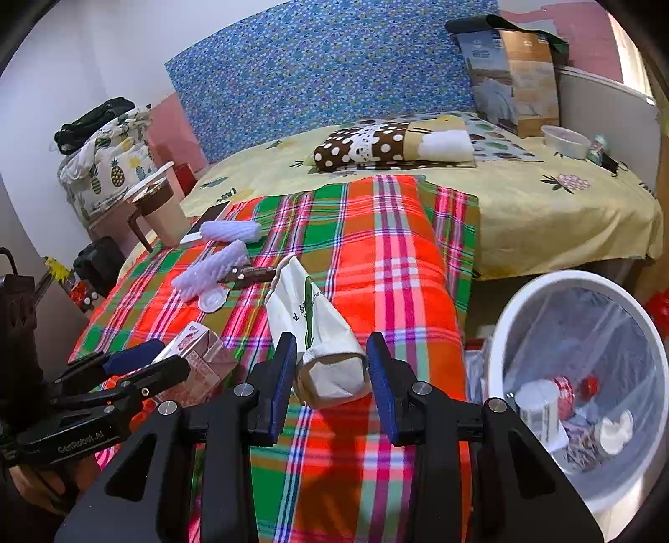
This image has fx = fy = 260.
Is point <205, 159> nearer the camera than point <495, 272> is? No.
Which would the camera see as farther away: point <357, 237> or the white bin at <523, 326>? Point <357, 237>.
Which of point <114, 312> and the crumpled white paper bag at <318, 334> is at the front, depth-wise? The crumpled white paper bag at <318, 334>.
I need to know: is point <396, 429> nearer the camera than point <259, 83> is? Yes.
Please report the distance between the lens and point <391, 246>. About 27.1cm.
